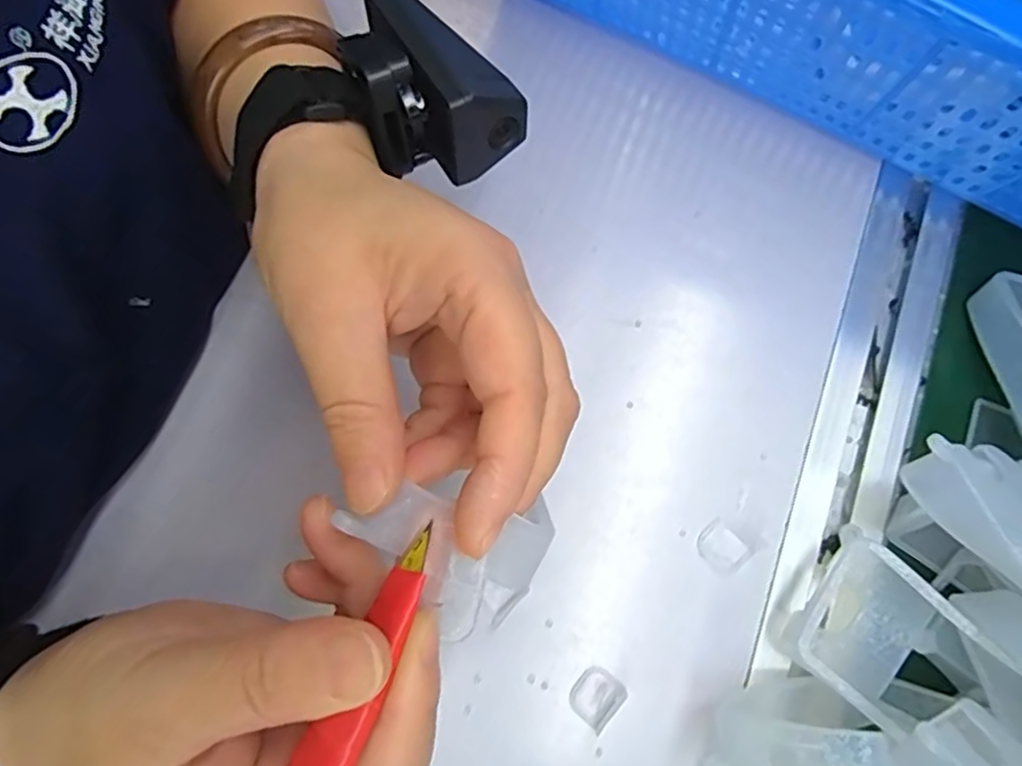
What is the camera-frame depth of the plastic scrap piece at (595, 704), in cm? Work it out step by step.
Edges: (612, 675), (580, 718)
Physical size across the line of sight ≈ 2.1 cm
Apparent size = √((612 - 580)² + (718 - 675)²) = 54 px
Focal length ≈ 640 px
Depth = focal length × physical size / apparent size = 640 × 2.1 / 54 = 24.9 cm
